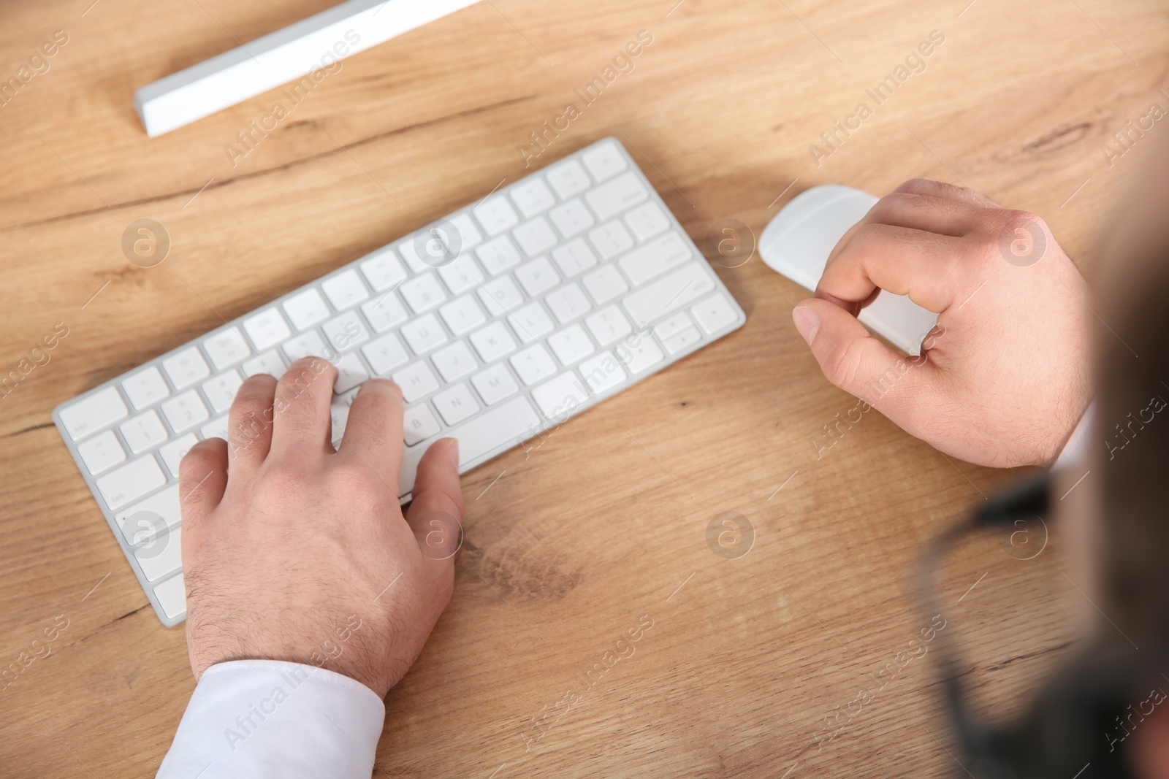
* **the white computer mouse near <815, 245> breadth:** 5.0 cm.
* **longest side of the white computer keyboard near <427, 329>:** 27.9 cm.
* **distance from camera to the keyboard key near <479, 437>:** 39.7 cm.
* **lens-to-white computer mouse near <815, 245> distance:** 42.6 cm.
